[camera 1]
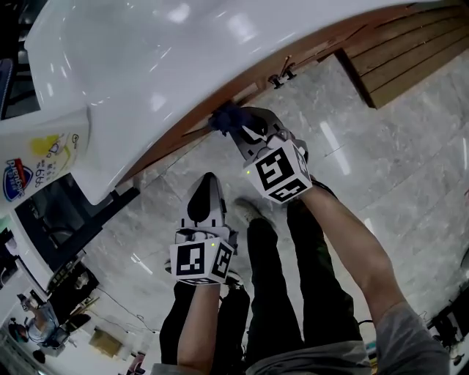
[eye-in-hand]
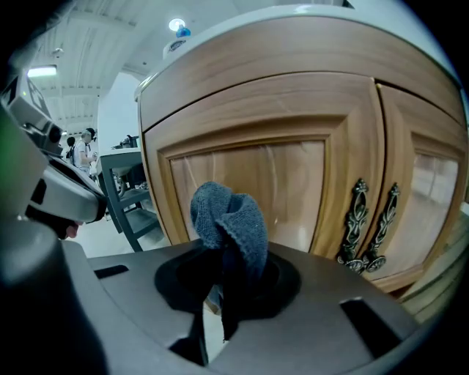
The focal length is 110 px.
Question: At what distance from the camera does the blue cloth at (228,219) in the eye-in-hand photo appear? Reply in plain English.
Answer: That's 2.4 in.

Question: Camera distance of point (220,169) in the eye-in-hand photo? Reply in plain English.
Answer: I'd say 4.2 in.

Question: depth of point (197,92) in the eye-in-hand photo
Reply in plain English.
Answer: Roughly 3.4 in from the viewpoint.

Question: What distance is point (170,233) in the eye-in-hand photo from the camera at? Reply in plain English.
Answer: 7.0 in.

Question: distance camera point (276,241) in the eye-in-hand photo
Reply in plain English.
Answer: Roughly 4.1 in from the viewpoint.

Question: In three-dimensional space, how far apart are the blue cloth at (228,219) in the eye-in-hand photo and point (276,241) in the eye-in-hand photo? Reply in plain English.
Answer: Looks like 3.1 in.

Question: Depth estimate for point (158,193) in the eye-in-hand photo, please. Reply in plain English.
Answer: Its depth is about 6.1 in.

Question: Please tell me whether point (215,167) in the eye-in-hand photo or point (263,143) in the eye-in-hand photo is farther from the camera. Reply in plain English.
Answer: That would be point (215,167) in the eye-in-hand photo.

